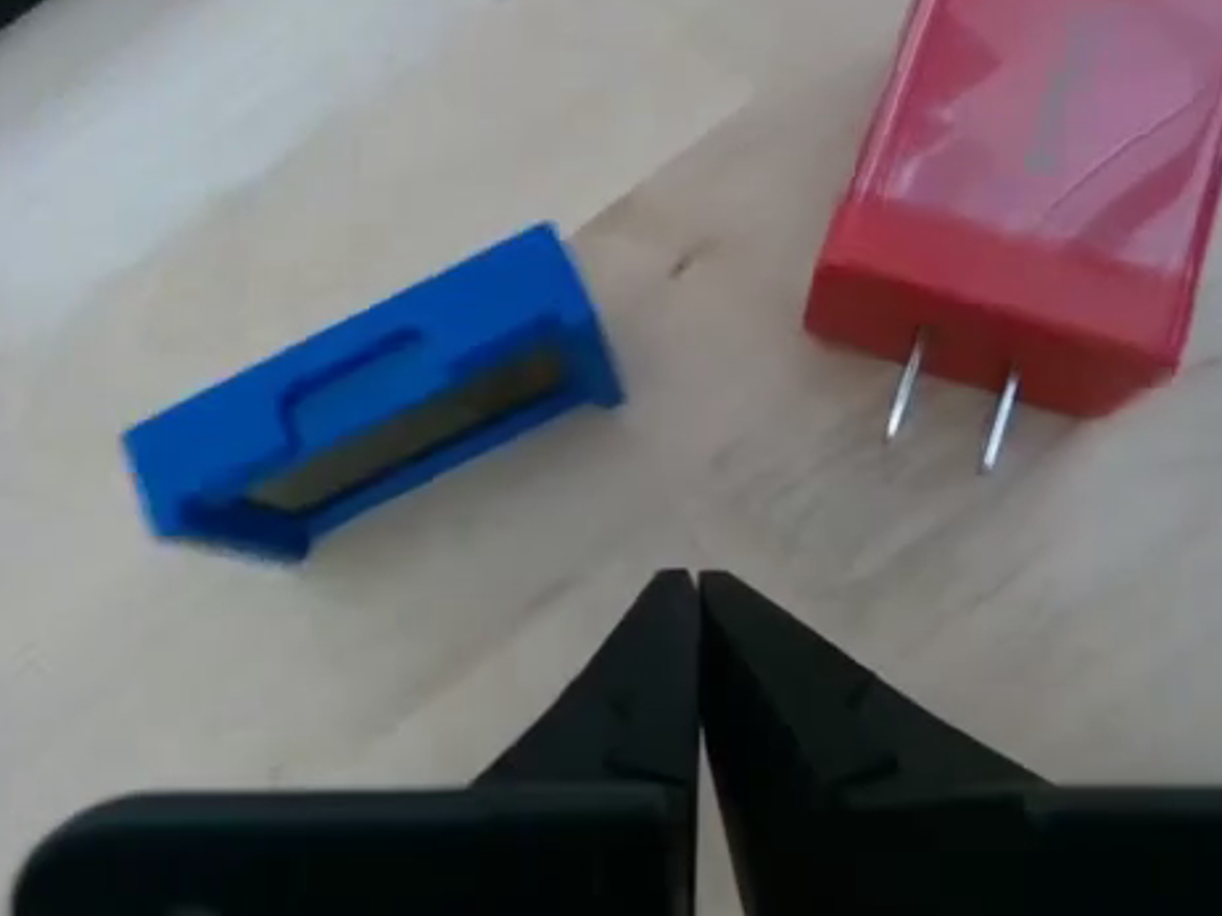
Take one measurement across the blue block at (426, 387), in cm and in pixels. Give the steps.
Real span ~ 5.9 cm
Edges: (149, 522), (593, 306)
Apparent span = sqrt((593 - 149)**2 + (522 - 306)**2) = 494 px
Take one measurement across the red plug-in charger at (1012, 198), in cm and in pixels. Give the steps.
Real span ~ 4.3 cm
Edges: (860, 160), (1208, 247)
Apparent span = sqrt((1208 - 860)**2 + (247 - 160)**2) = 359 px
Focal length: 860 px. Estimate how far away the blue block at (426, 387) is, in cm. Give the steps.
Depth = focal length * real span / apparent span = 860 * 5.9 / 494 = 10.3 cm
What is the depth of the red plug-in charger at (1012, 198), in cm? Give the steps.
Depth = focal length * real span / apparent span = 860 * 4.3 / 359 = 10.3 cm
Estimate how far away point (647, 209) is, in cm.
14.1
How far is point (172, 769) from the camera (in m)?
0.130
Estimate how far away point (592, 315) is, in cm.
10.4
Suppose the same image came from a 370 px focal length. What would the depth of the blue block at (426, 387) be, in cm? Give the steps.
Depth = focal length * real span / apparent span = 370 * 5.9 / 494 = 4.4 cm
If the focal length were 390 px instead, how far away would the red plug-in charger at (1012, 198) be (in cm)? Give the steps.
Depth = focal length * real span / apparent span = 390 * 4.3 / 359 = 4.7 cm
